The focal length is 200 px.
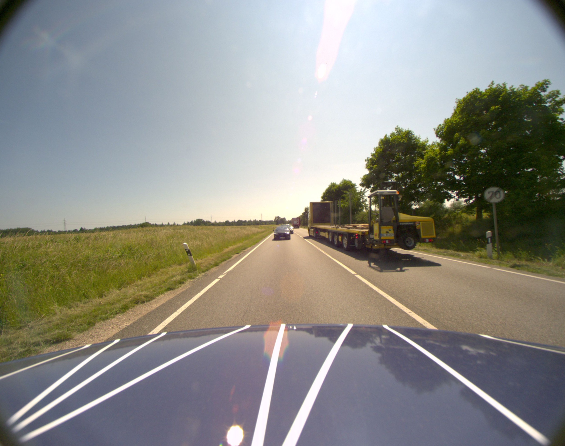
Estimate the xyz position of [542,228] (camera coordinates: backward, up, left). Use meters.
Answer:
(-9.23, -0.14, -12.04)

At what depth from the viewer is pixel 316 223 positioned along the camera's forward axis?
20.2 m

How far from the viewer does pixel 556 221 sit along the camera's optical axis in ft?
28.9

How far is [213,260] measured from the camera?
985 cm

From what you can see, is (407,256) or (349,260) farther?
(349,260)

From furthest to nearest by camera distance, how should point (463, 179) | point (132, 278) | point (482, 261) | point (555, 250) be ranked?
point (463, 179) > point (555, 250) > point (482, 261) > point (132, 278)

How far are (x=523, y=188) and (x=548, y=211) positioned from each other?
1.36 metres

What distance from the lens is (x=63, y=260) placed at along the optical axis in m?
6.55

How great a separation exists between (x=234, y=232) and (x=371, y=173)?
59.1 feet

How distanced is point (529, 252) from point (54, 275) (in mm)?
17776

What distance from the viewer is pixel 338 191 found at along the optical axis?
40168 mm

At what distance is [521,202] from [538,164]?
2.17 metres

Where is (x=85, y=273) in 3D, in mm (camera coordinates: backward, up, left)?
(-6544, -1581, 6533)

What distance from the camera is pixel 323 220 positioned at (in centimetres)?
2026

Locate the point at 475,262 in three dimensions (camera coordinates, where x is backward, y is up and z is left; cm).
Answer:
(-732, -137, -708)

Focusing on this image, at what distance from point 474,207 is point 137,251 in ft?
68.4

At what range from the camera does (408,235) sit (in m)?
5.80

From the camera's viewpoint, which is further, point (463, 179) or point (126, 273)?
point (463, 179)

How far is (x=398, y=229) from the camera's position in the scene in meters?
6.25

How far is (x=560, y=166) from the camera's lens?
398 inches

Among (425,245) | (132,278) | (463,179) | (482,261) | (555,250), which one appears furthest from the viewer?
(463,179)

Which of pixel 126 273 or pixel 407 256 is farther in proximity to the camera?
pixel 407 256

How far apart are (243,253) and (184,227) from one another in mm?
22161
